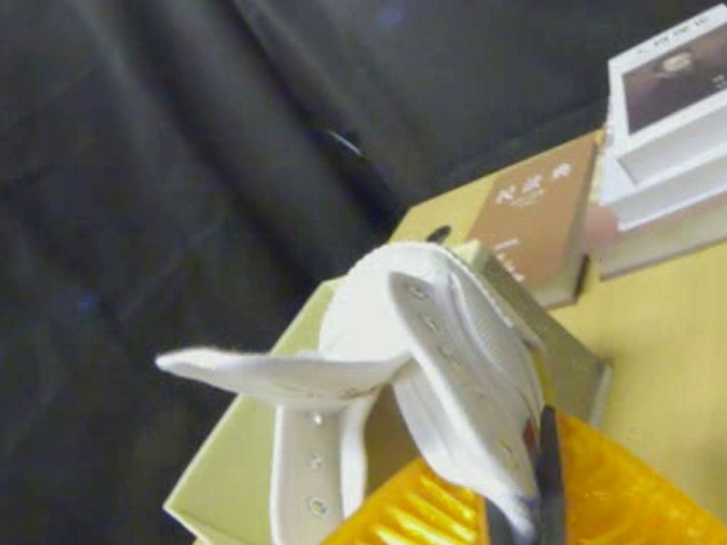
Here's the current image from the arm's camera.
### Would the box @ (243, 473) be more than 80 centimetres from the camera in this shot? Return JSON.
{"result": false}

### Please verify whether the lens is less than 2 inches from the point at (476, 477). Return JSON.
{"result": false}

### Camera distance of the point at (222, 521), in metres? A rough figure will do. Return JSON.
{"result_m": 0.38}

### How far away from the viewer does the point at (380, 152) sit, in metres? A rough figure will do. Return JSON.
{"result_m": 1.17}

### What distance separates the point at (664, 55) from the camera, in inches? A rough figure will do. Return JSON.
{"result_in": 20}

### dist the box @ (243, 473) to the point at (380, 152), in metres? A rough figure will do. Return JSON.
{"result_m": 0.91}

